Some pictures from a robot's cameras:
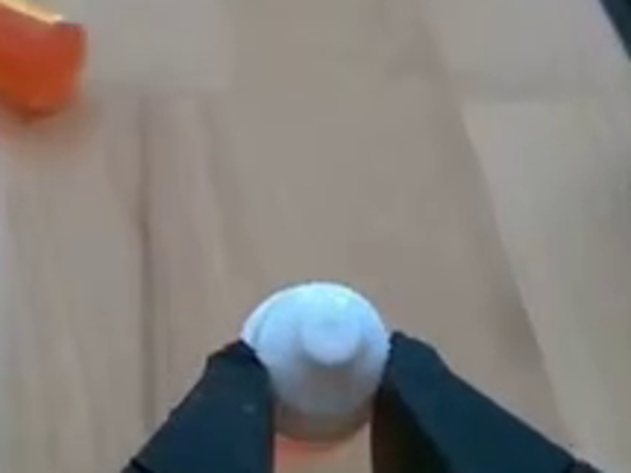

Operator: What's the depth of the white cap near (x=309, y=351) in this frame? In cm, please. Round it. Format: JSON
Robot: {"estimate_cm": 9}
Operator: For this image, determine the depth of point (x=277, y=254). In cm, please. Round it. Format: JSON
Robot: {"estimate_cm": 18}
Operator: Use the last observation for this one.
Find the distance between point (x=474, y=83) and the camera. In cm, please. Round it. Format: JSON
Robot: {"estimate_cm": 21}
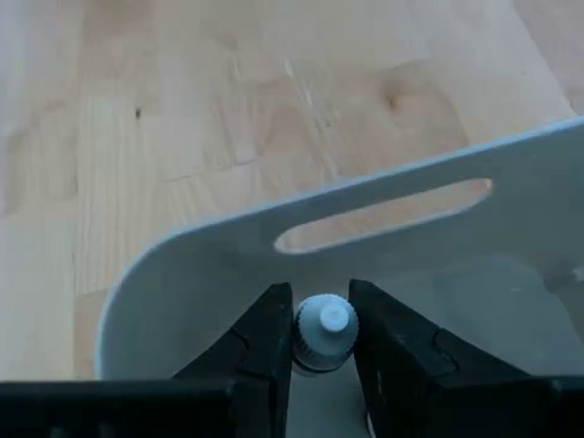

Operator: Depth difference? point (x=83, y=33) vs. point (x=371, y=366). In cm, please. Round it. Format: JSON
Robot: {"estimate_cm": 15}
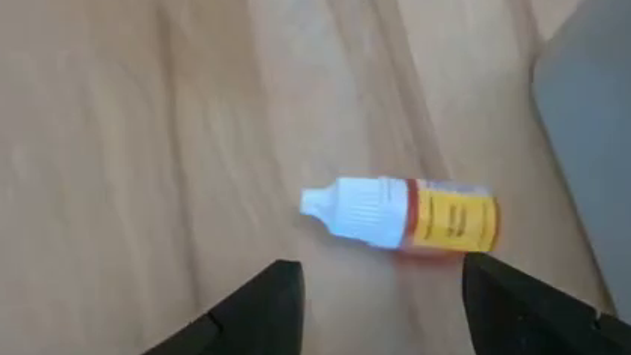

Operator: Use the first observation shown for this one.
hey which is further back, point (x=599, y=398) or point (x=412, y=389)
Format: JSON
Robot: {"estimate": "point (x=599, y=398)"}
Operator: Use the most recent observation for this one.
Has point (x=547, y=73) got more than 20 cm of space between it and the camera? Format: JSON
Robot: {"estimate": false}
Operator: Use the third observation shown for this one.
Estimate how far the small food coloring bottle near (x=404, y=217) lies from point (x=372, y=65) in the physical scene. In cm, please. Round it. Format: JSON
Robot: {"estimate_cm": 5}
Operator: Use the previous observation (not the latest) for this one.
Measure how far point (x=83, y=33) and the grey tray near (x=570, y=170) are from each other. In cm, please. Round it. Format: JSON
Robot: {"estimate_cm": 26}
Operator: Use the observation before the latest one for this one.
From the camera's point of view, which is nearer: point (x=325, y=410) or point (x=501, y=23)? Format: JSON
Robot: {"estimate": "point (x=325, y=410)"}
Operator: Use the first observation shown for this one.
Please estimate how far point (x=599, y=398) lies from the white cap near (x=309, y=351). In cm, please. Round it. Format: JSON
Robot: {"estimate_cm": 9}
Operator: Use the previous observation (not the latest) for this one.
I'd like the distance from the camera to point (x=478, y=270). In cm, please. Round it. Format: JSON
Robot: {"estimate_cm": 15}
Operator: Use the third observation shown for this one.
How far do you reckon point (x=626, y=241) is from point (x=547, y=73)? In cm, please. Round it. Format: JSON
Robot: {"estimate_cm": 5}
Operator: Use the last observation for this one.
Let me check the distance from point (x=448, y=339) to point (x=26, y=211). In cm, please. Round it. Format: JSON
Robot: {"estimate_cm": 11}
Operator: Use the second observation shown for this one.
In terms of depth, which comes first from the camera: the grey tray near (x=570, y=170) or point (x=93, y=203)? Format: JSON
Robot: {"estimate": "grey tray near (x=570, y=170)"}
